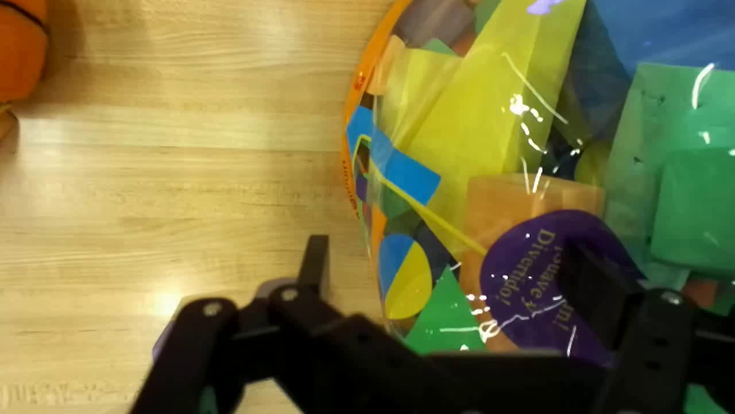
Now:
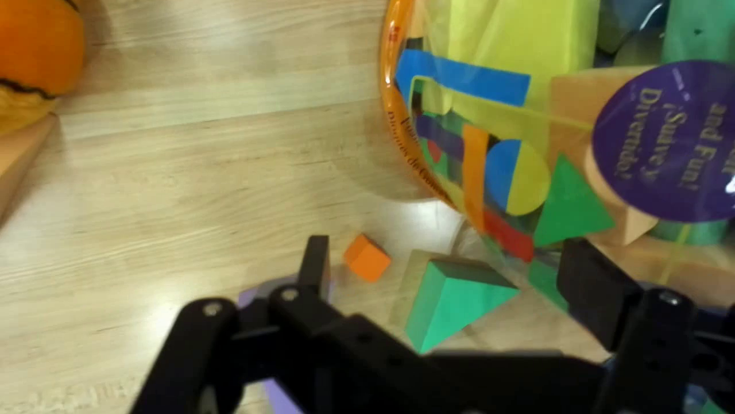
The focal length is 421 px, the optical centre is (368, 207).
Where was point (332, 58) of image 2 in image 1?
[302, 105]
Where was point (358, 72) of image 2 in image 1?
[327, 123]
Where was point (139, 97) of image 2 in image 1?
[101, 113]
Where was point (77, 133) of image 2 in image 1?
[34, 137]
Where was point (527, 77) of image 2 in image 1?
[437, 176]
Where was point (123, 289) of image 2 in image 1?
[54, 296]
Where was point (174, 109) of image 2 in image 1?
[133, 130]
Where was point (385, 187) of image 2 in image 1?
[339, 242]
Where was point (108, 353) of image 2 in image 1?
[27, 356]
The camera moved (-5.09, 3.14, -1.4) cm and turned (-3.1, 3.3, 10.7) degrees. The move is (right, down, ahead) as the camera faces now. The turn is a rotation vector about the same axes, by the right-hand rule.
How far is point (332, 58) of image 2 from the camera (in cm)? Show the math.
In image 1: (302, 105)
Lens distortion: small
Without the rotation = (302, 105) rotated by (3.1, -3.3, -10.7) degrees = (255, 96)
Shift in x = 255 − 332 = -77 px
Pixels from centre = 255 − 368 = -113 px
Depth = (focal length × move right − pixels from centre × move ahead) / shift = (421 × (-5.09) − (-113) × (-1.4)) / (-77) = (-2142.89 − 158.2) / (-77) = -2301.09 / (-77) = 29.9 cm
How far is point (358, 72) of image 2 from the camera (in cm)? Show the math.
In image 1: (327, 123)
Lens distortion: small
Without the rotation = (327, 123) rotated by (3.1, -3.3, -10.7) degrees = (284, 110)
Shift in x = 284 − 358 = -74 px
Pixels from centre = 284 − 368 = -84 px
Depth = (focal length × move right − pixels from centre × move ahead) / shift = (421 × (-5.09) − (-84) × (-1.4)) / (-74) = (-2142.89 − 117.6) / (-74) = -2260.49 / (-74) = 30.5 cm
